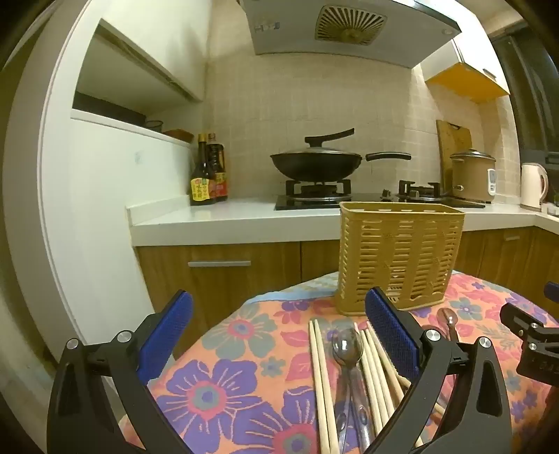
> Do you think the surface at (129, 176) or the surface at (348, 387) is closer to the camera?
the surface at (348, 387)
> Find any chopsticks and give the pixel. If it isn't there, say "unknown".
(322, 384)
